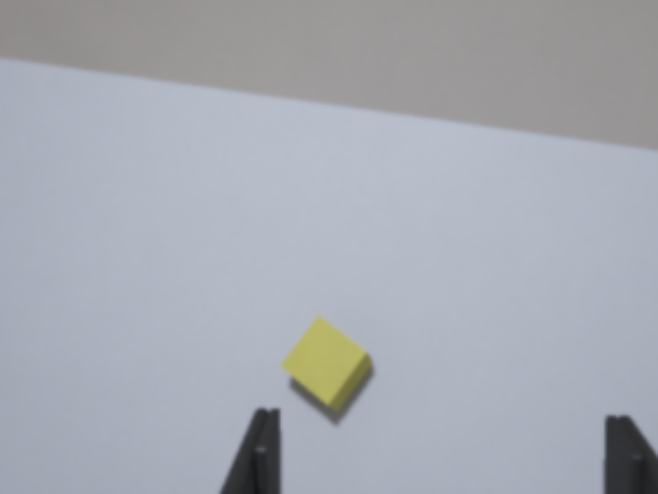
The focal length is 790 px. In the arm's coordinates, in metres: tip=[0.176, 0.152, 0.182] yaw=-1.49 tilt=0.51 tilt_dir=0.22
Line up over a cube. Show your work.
Cube: at (327, 362)
Where the gripper would land: (449, 484)
Error right in the image ≈ -0.047 m
Error up in the image ≈ 0.043 m
Image right, in the arm's axes = (cos(yaw), sin(yaw)) = (cos(-1.49), sin(-1.49)) = (0.081, -0.997)
Image up, in the arm's axes = (-sin(yaw), cos(yaw)) = (0.997, 0.081)
Move = error right × image right + error up × image up = -0.047 × (0.081, -0.997) + 0.043 × (0.997, 0.081) = (0.039, 0.050) m
Goal = tip + move = (0.176, 0.152) + (0.039, 0.050) = (0.215, 0.202) m
Distance to move = √(0.039² + 0.050²) = 0.063 m
Lined up already (within 0.02 m)? 0.063 ≥ 0.02, so no
